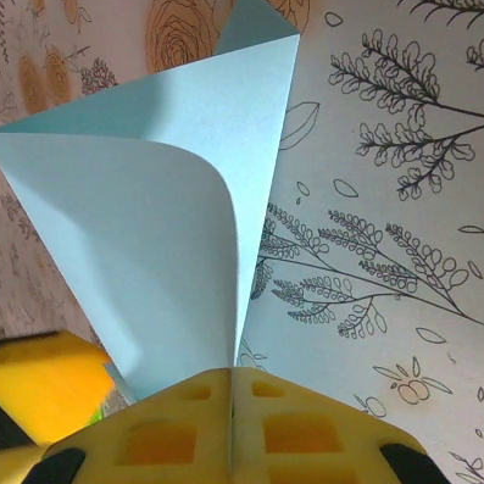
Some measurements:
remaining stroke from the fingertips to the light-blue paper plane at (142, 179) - 3 centimeters
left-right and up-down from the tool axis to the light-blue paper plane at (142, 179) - left 2 centimeters; up 3 centimeters
